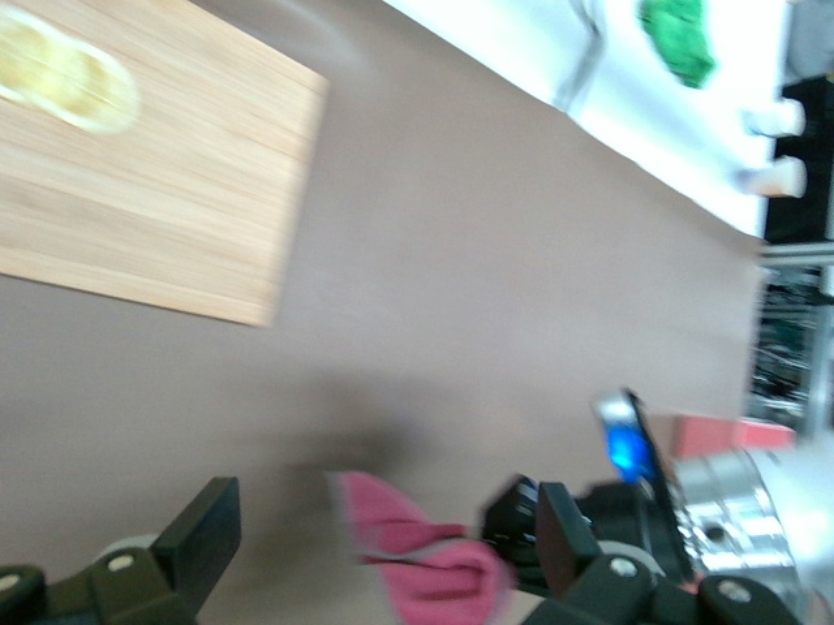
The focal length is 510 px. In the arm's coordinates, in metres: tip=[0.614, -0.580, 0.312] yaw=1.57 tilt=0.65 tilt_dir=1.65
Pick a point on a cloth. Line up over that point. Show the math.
Cloth: at (425, 564)
Spot straight below the gripper: (183, 386)
Gap right in the picture ~ 0.103 m
Gap up in the picture ~ -0.105 m
Picture right, in the arm's axes = (cos(yaw), sin(yaw)) = (cos(1.57), sin(1.57)) = (0.001, 1.000)
Picture up, in the arm's axes = (-sin(yaw), cos(yaw)) = (-1.000, 0.001)
Move = gap right * picture right + gap up * picture up = 0.103 * (0.001, 1.000) + (-0.105) * (-1.000, 0.001) = (0.105, 0.103) m
Goal = tip + move = (0.614, -0.580) + (0.105, 0.103) = (0.719, -0.477) m
Distance to move = sqrt(0.105**2 + 0.103**2) = 0.147 m
Lined up before the move (within 0.02 m)? 0.147 >= 0.02, so no
